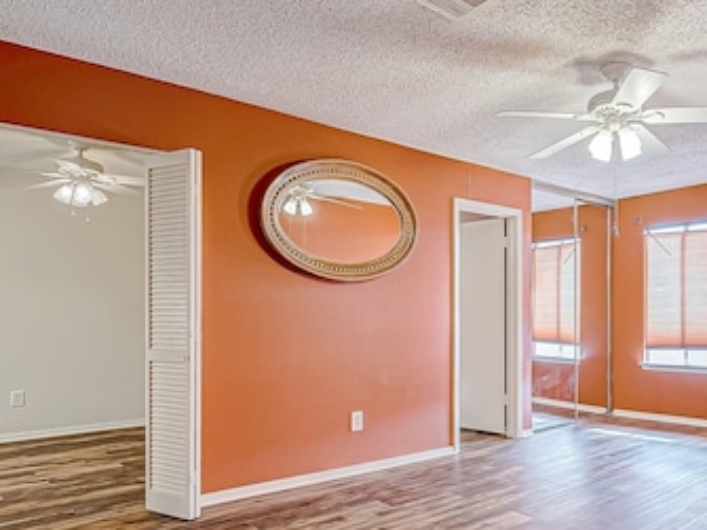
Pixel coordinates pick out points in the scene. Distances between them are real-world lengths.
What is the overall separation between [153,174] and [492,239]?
3143mm

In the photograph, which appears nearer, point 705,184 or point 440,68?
point 440,68

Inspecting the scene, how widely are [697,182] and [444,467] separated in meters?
4.05

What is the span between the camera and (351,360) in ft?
13.8

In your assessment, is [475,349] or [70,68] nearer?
[70,68]

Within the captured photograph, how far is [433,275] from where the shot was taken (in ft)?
15.5

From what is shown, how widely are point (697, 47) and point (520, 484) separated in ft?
9.39

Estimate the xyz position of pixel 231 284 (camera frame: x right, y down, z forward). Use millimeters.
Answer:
(-743, 138, 3764)

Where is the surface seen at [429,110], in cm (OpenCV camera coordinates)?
(55, -103, 386)

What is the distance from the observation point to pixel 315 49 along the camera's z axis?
311cm

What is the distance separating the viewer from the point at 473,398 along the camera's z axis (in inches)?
218

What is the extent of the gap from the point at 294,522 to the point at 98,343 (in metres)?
3.72

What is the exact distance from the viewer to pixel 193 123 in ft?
12.3

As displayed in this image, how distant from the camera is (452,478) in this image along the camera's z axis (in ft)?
12.8

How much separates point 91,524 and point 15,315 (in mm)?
3082

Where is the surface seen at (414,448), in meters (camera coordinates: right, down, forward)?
(0.52, 1.51, 4.45)

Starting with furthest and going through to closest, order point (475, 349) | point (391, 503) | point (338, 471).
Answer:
point (475, 349)
point (338, 471)
point (391, 503)

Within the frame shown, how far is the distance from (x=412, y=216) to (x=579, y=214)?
3.23 m

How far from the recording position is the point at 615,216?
21.0 ft

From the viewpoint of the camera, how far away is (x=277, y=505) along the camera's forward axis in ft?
11.4

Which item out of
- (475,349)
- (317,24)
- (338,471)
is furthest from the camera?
(475,349)

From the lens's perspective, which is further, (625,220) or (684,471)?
(625,220)

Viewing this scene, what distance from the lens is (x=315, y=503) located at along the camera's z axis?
3472mm
